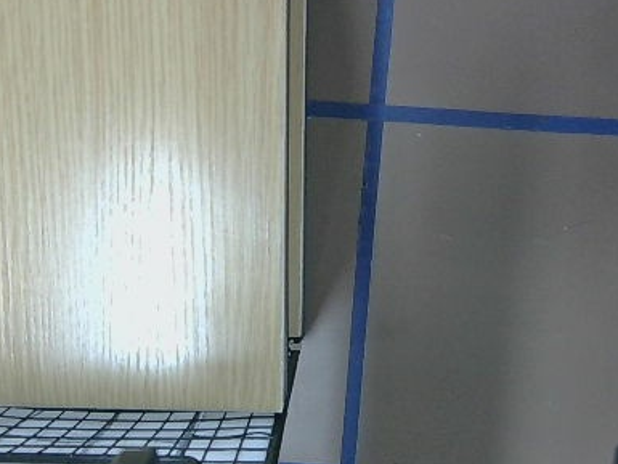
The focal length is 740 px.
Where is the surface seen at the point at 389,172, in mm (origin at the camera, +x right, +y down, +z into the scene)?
(51, -37, 473)

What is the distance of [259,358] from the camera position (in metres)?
0.434

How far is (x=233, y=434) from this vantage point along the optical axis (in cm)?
41.9

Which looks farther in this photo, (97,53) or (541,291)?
(541,291)

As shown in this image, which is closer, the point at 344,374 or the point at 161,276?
the point at 161,276

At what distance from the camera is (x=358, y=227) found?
1.556 ft

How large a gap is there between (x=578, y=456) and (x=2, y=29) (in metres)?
0.436

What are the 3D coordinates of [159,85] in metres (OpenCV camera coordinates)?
(-0.082, -0.080, 0.415)

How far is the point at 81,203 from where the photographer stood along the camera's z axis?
418 millimetres

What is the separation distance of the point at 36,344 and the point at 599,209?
1.159 ft

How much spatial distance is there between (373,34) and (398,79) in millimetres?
32

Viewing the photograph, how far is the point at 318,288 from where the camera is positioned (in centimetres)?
47.5

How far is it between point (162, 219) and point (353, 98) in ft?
0.468

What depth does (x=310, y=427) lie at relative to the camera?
0.483m

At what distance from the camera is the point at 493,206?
47.3 centimetres

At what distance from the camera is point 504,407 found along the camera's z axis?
0.480 metres

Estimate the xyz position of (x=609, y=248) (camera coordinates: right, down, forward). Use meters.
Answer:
(0.192, 0.010, 0.472)

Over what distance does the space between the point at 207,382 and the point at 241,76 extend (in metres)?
0.177

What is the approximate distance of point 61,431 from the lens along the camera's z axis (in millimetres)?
422

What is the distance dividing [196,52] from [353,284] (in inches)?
6.74

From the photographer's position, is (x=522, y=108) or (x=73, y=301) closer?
(x=73, y=301)
